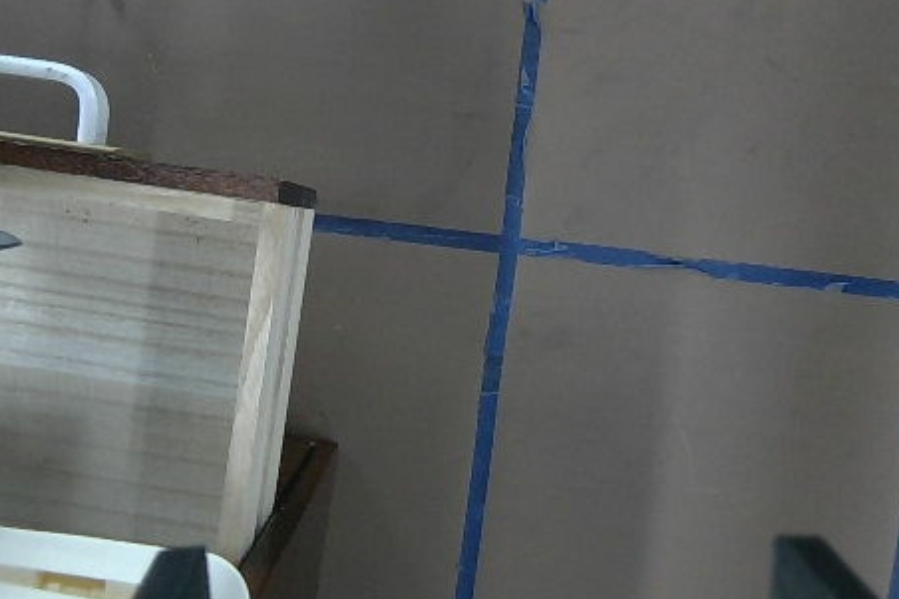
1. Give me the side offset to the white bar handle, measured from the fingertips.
left by 14.1 centimetres
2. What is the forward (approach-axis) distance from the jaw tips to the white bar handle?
21.8 centimetres
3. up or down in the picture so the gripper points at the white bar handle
up
